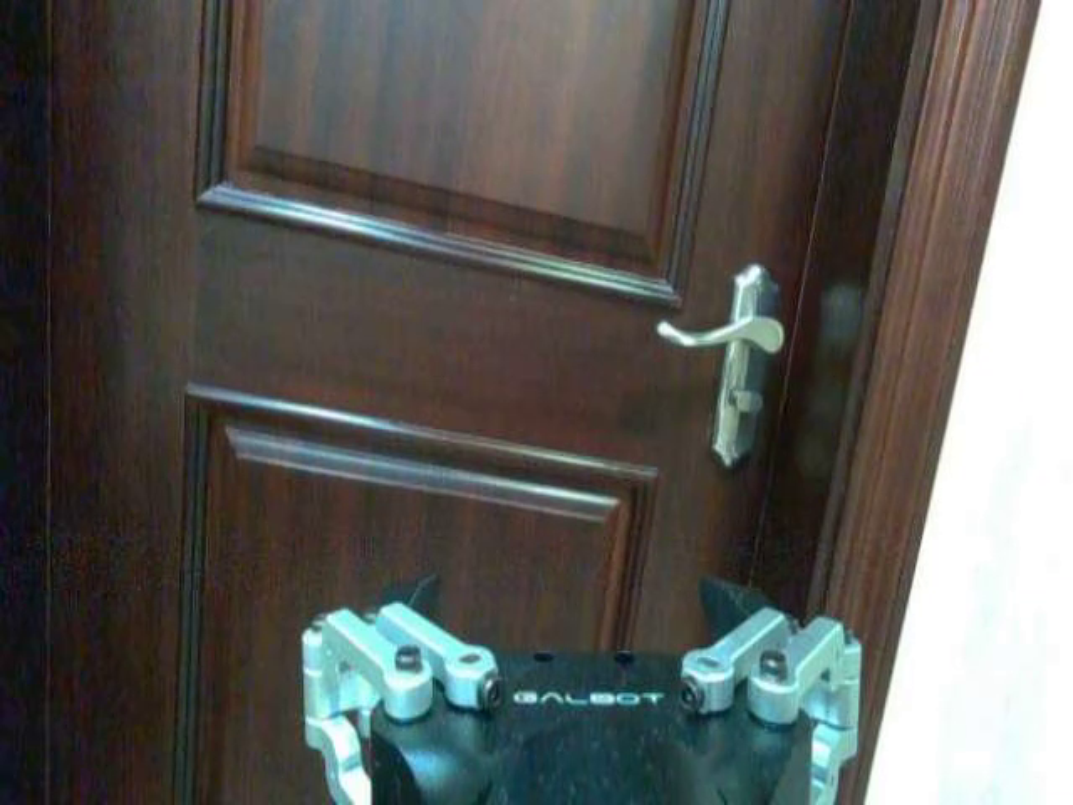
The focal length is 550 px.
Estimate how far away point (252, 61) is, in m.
0.480
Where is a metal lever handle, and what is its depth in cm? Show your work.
Position in the image: (761, 331)
Endpoints: (657, 328), (783, 335)
Size in the image = √((783 − 657)² + (335 − 328)²) = 126 px
True size ≈ 11.8 cm
Depth = focal length × true size ÷ size in the image = 550 × 11.8 ÷ 126 = 51.5 cm
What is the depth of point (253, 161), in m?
0.491
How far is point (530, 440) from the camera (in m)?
0.546
